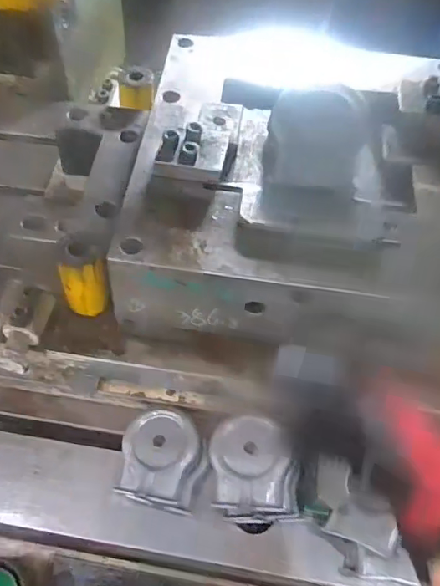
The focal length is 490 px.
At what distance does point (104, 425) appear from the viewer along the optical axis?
70.9 cm

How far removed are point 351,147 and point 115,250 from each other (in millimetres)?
261

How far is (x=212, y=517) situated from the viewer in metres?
0.61

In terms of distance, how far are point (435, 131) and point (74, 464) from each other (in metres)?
0.59

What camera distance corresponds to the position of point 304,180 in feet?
1.75

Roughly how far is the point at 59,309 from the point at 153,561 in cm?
34.5

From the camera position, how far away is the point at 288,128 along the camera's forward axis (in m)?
0.55

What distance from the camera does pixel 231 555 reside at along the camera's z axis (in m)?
0.60

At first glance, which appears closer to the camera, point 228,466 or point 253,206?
point 253,206

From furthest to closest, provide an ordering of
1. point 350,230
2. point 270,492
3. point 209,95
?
point 209,95 > point 270,492 > point 350,230

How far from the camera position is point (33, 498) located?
588mm

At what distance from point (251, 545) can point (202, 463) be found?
0.405 ft

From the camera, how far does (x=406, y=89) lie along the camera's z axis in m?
0.63

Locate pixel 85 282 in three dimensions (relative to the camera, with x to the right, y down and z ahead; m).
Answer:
(-0.152, -0.011, 0.539)

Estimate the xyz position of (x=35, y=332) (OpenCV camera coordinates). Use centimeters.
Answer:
(-22.0, 4.7, 55.9)

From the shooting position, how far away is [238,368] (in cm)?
57.0

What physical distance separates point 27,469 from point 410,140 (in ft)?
2.00

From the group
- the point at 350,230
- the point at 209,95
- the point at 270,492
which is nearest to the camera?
the point at 350,230

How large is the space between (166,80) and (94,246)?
0.25 meters

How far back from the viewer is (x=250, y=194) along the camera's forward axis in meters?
0.52

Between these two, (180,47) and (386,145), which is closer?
(386,145)

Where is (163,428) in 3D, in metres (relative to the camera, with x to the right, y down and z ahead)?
(-0.073, 0.175, 0.611)
